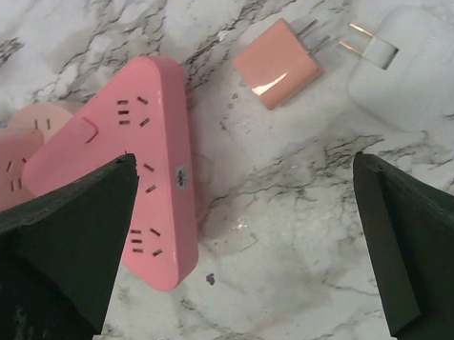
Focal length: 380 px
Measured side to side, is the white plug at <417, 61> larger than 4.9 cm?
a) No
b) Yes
b) Yes
